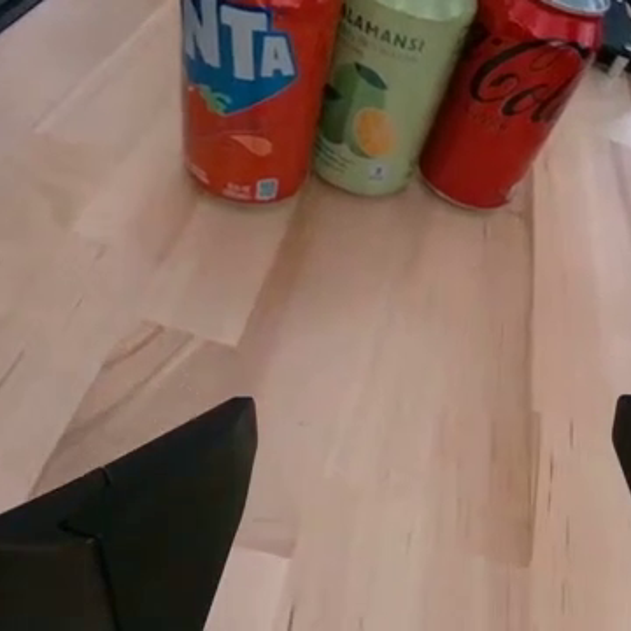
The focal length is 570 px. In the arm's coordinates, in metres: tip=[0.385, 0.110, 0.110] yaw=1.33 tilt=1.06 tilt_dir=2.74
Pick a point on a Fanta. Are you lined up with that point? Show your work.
Fanta: at (256, 95)
Going straight down, the gripper lands at: (326, 583)
Offset right in the image: about -0.056 m
Offset up in the image: about 0.174 m
Image right, in the arm's axes = (cos(yaw), sin(yaw)) = (cos(1.33), sin(1.33)) = (0.238, 0.971)
Image up, in the arm's axes = (-sin(yaw), cos(yaw)) = (-0.971, 0.238)
Move = offset right * image right + offset up * image up = -0.056 * (0.238, 0.971) + 0.174 * (-0.971, 0.238) = (-0.182, -0.013) m
Target = tip + move = (0.385, 0.110) + (-0.182, -0.013) = (0.203, 0.097) m
Distance to move = sqrt((-0.182)^2 + (-0.013)^2) = 0.182 m
Lined up (within 0.02 m)? 0.182 >= 0.02, so no
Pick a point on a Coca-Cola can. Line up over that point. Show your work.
Coca-Cola can: at (507, 95)
Going straight down, the gripper lands at: (326, 583)
Offset right in the image: about 0.061 m
Offset up in the image: about 0.210 m
Image right, in the arm's axes = (cos(yaw), sin(yaw)) = (cos(1.33), sin(1.33)) = (0.238, 0.971)
Image up, in the arm's axes = (-sin(yaw), cos(yaw)) = (-0.971, 0.238)
Move = offset right * image right + offset up * image up = 0.061 * (0.238, 0.971) + 0.210 * (-0.971, 0.238) = (-0.189, 0.109) m
Target = tip + move = (0.385, 0.110) + (-0.189, 0.109) = (0.196, 0.219) m
Distance to move = sqrt((-0.189)^2 + 0.109^2) = 0.218 m
Already lined up (within 0.02 m)? 0.218 >= 0.02, so no
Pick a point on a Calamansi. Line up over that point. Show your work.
Calamansi: at (389, 88)
Going straight down, the gripper lands at: (326, 583)
Offset right in the image: about 0.002 m
Offset up in the image: about 0.200 m
Image right, in the arm's axes = (cos(yaw), sin(yaw)) = (cos(1.33), sin(1.33)) = (0.238, 0.971)
Image up, in the arm's axes = (-sin(yaw), cos(yaw)) = (-0.971, 0.238)
Move = offset right * image right + offset up * image up = 0.002 * (0.238, 0.971) + 0.200 * (-0.971, 0.238) = (-0.194, 0.050) m
Target = tip + move = (0.385, 0.110) + (-0.194, 0.050) = (0.191, 0.160) m
Distance to move = sqrt((-0.194)^2 + 0.050^2) = 0.200 m
Already lined up (within 0.02 m)? 0.200 >= 0.02, so no
